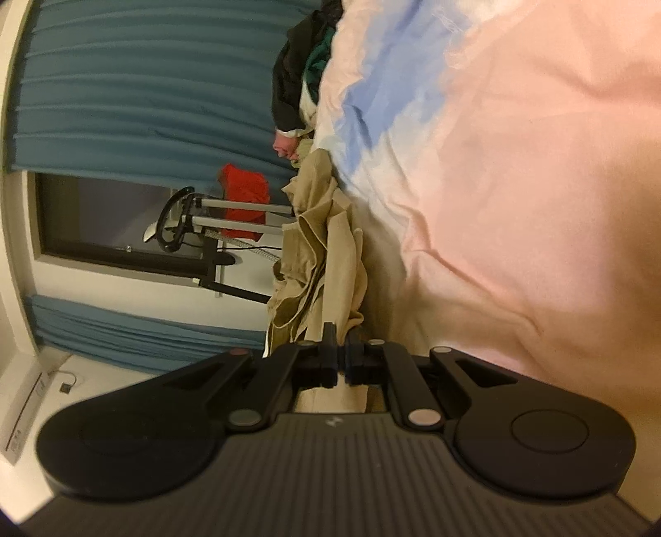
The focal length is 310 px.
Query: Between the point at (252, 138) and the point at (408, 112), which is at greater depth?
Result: point at (252, 138)
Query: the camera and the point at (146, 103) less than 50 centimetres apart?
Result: No
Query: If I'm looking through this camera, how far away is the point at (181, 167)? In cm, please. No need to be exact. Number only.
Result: 137
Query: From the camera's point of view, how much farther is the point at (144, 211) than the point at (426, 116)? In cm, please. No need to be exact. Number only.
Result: 155
